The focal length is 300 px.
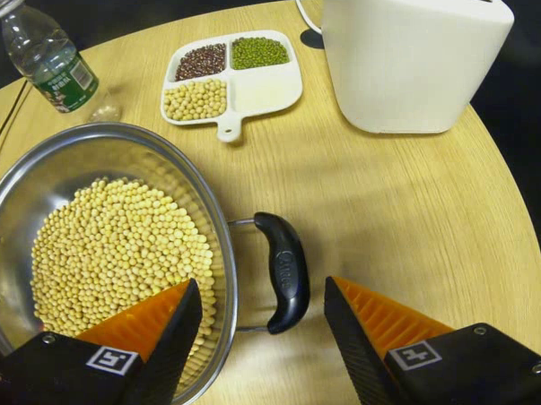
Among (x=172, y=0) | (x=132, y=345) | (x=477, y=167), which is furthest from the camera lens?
(x=172, y=0)

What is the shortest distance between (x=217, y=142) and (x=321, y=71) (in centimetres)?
15.3

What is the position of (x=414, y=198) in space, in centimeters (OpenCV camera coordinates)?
(12.0, 0.0, 21.9)

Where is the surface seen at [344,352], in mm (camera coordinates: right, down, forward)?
(33, 77, 108)

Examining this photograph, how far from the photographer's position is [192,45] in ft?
1.028

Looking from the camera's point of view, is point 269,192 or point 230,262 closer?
point 230,262

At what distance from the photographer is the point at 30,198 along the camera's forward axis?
0.712 feet

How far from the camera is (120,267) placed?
0.217 m

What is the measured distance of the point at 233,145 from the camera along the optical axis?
257 millimetres

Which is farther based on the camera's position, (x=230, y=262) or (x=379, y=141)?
(x=379, y=141)

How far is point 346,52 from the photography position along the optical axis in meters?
0.185

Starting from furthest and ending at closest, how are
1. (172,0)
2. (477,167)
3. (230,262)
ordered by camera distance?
1. (172,0)
2. (477,167)
3. (230,262)

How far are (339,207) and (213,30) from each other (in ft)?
1.135

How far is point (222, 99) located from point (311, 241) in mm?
172

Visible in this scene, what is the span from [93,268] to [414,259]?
268mm

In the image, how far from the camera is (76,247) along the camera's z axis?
0.740 ft

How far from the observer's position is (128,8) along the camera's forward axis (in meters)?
0.335

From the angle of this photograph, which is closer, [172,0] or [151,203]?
[151,203]

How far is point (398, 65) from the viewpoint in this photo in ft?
0.531

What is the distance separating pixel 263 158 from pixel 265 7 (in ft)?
1.101

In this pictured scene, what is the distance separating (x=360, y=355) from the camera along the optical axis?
0.090m

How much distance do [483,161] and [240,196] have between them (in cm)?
23.5

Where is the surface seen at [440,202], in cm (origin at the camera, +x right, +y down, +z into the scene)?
(14.5, 0.5, 21.4)
